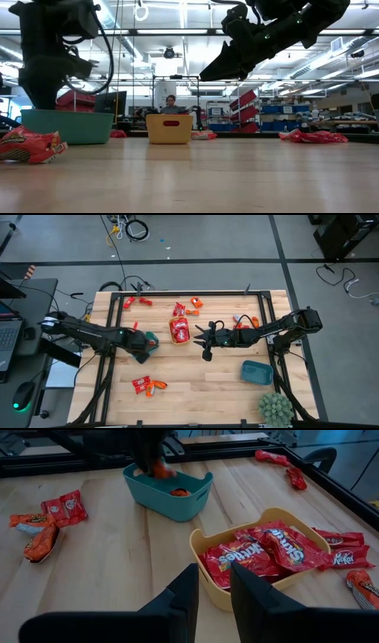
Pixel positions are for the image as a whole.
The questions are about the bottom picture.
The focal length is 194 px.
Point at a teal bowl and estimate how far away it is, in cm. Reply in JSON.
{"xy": [169, 495], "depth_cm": 30.3}
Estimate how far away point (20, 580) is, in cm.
25.6
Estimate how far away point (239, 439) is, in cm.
59.5
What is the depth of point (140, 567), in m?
0.27
